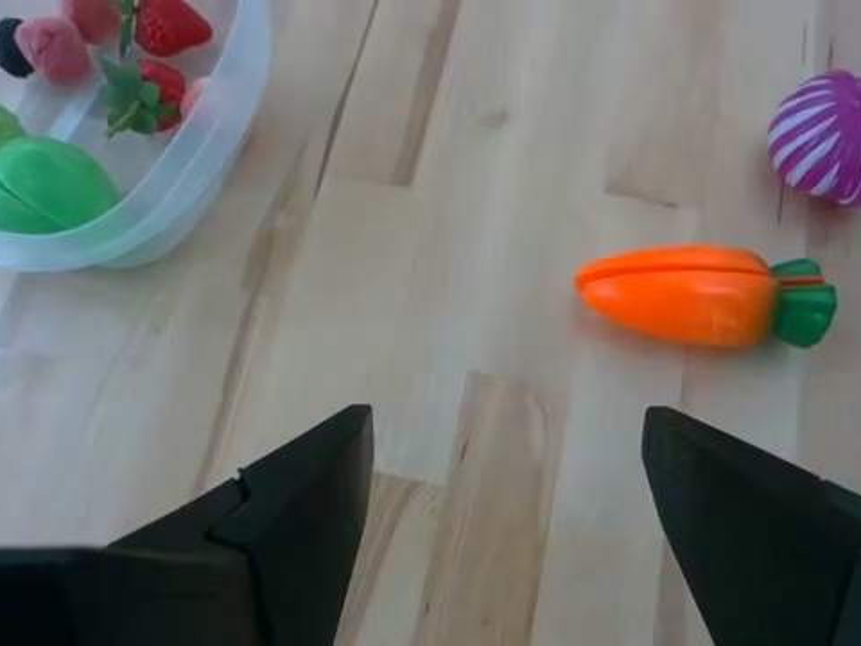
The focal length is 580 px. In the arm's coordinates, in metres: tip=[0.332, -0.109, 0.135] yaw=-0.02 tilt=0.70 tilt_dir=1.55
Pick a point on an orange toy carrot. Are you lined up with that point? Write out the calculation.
Orange toy carrot: pixel (696, 295)
Going straight down, the gripper lands at: (486, 490)
Offset right in the picture ≈ 0.077 m
Offset up in the picture ≈ 0.065 m
Picture right, in the arm's axes = (cos(yaw), sin(yaw)) = (cos(-0.02), sin(-0.02)) = (1.000, -0.020)
Picture up, in the arm's axes = (-sin(yaw), cos(yaw)) = (0.020, 1.000)
Move = offset right × picture right + offset up × picture up = 0.077 × (1.000, -0.020) + 0.065 × (0.020, 1.000) = (0.078, 0.063) m
Target = tip + move = (0.332, -0.109) + (0.078, 0.063) = (0.410, -0.046) m
Distance to move = √(0.078² + 0.063²) = 0.100 m
Lined up (within 0.02 m)? 0.100 ≥ 0.02, so no
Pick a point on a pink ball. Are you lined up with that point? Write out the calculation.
Pink ball: pixel (849, 133)
Going straight down, the gripper lands at: (486, 490)
Offset right in the picture ≈ 0.140 m
Offset up in the picture ≈ 0.127 m
Picture right, in the arm's axes = (cos(yaw), sin(yaw)) = (cos(-0.02), sin(-0.02)) = (1.000, -0.020)
Picture up, in the arm's axes = (-sin(yaw), cos(yaw)) = (0.020, 1.000)
Move = offset right × picture right + offset up × picture up = 0.140 × (1.000, -0.020) + 0.127 × (0.020, 1.000) = (0.143, 0.124) m
Target = tip + move = (0.332, -0.109) + (0.143, 0.124) = (0.475, 0.015) m
Distance to move = √(0.143² + 0.124²) = 0.189 m
Lined up (within 0.02 m)? 0.189 ≥ 0.02, so no
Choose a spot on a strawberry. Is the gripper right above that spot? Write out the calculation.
Strawberry: pixel (142, 92)
Going straight down, the gripper lands at: (486, 490)
Offset right in the picture ≈ -0.151 m
Offset up in the picture ≈ 0.171 m
Picture right, in the arm's axes = (cos(yaw), sin(yaw)) = (cos(-0.02), sin(-0.02)) = (1.000, -0.020)
Picture up, in the arm's axes = (-sin(yaw), cos(yaw)) = (0.020, 1.000)
Move = offset right × picture right + offset up × picture up = -0.151 × (1.000, -0.020) + 0.171 × (0.020, 1.000) = (-0.148, 0.174) m
Target = tip + move = (0.332, -0.109) + (-0.148, 0.174) = (0.184, 0.065) m
Distance to move = √((-0.148)² + 0.174²) = 0.228 m
Lined up (within 0.02 m)? 0.228 ≥ 0.02, so no
